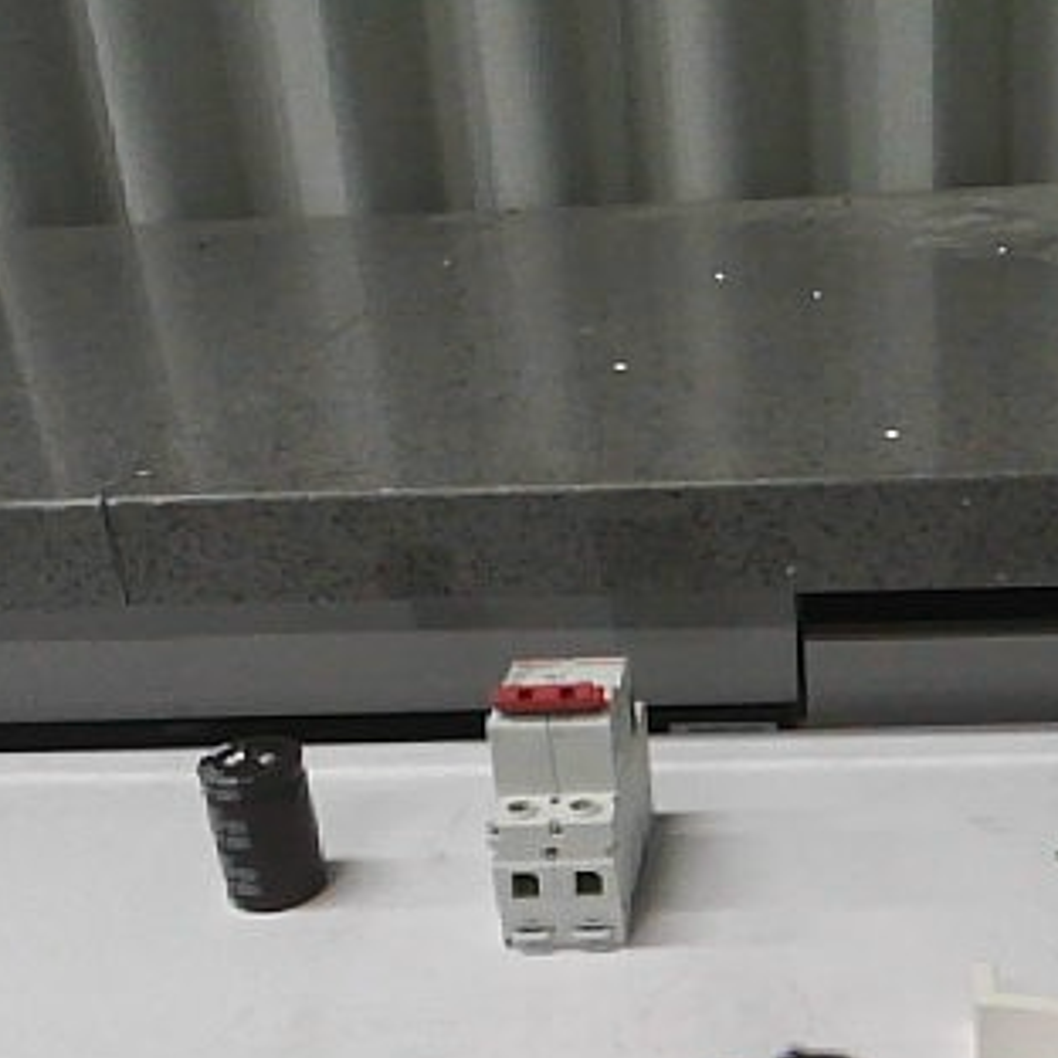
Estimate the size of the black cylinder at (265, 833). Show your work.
Physical size ≈ 5.2 cm
Endpoints: (244, 739), (283, 907)
Size in pixels = √((283 - 244)² + (907 - 739)²) = 172 px
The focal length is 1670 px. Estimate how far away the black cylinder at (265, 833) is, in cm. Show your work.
Depth = focal length · physical size / size in pixels = 1670 · 5.2 / 172 = 50.5 cm
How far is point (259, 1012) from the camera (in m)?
0.459
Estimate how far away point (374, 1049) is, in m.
0.440
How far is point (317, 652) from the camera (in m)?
0.588
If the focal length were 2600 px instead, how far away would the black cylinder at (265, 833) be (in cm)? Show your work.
Depth = focal length · physical size / size in pixels = 2600 · 5.2 / 172 = 78.6 cm
